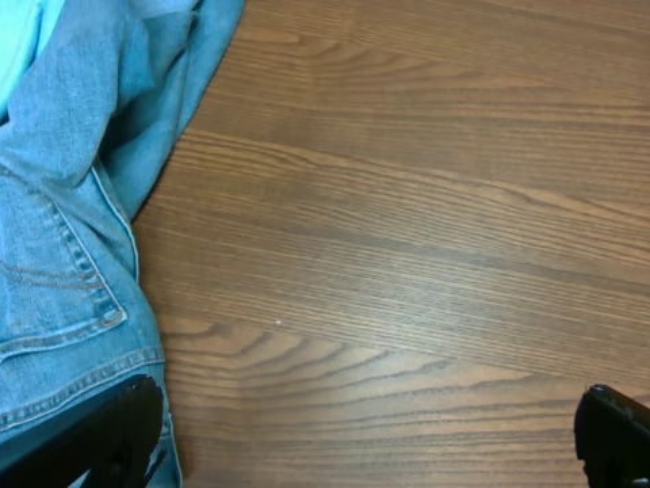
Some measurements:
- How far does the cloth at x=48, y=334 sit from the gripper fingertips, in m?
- about 0.284 m
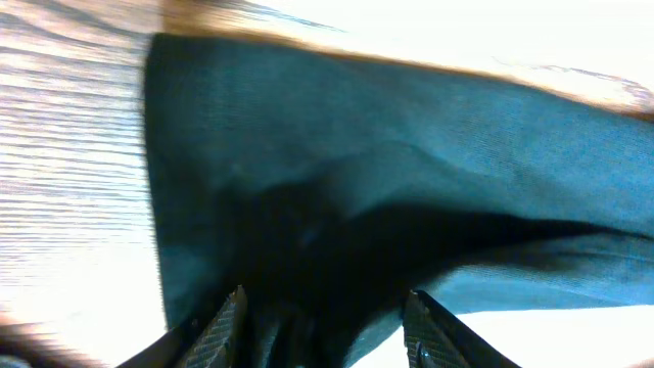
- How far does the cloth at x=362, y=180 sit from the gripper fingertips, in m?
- about 0.055 m
